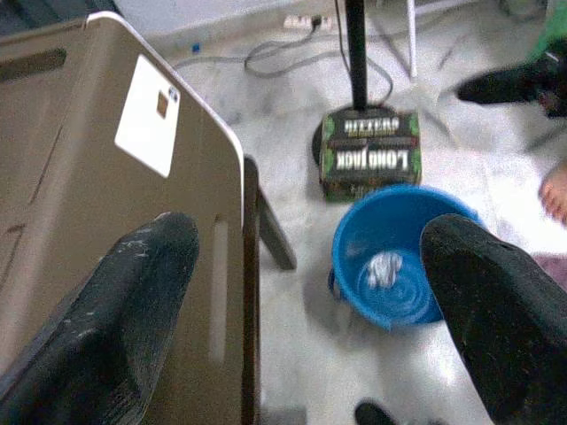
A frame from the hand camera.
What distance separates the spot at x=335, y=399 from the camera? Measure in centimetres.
Maybe 76.5 centimetres.
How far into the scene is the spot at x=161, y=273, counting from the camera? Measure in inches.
The camera is 3.0 inches from the spot at x=161, y=273.
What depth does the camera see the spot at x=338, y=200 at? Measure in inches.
Looks like 37.4 inches.
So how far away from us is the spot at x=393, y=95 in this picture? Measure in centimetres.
110.8 centimetres.
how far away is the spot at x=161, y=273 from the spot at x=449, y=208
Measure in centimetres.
That's roughly 69.0 centimetres.
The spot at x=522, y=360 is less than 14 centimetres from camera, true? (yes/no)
Yes
